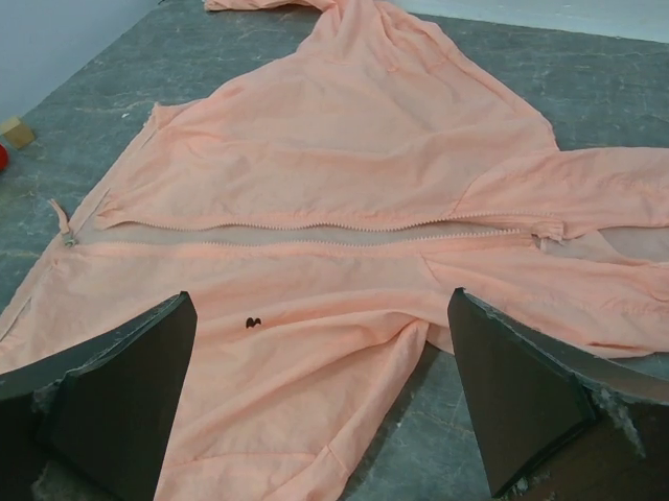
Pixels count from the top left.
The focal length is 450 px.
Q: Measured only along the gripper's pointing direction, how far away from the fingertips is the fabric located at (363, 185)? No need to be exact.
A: ~0.26 meters
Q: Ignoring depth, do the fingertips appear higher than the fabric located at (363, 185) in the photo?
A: No
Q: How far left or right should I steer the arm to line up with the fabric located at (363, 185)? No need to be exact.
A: Right 0.04 meters
